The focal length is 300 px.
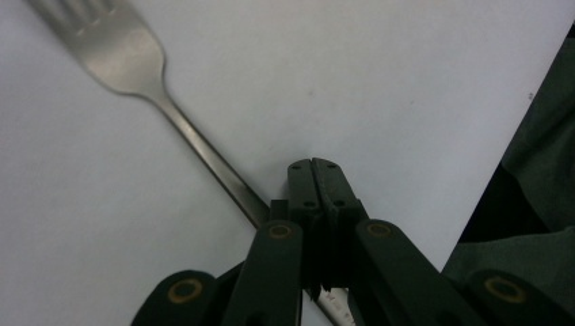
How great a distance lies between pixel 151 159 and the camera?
0.098 meters

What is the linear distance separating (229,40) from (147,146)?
0.047 m

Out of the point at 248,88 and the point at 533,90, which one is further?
the point at 533,90

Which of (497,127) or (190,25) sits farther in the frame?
(497,127)

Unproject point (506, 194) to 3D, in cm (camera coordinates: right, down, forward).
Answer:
(14.9, 2.1, 19.8)

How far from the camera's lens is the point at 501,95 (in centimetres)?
13.2

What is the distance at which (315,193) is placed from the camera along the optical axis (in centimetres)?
7.9

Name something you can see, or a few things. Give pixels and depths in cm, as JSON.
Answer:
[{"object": "fork", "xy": [137, 64], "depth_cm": 9.8}]

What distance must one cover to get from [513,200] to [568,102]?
79 millimetres

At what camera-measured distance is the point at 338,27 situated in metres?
0.115

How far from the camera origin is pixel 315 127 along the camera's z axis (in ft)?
0.367

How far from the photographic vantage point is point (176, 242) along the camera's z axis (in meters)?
0.100

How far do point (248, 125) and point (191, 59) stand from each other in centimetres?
3.0

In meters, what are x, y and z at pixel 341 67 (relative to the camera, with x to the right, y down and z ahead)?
(0.021, -0.037, 0.115)

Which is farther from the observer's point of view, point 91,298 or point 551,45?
point 551,45

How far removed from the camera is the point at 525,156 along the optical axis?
0.204 meters

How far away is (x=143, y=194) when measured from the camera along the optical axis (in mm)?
98

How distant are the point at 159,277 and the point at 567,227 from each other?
0.763 ft
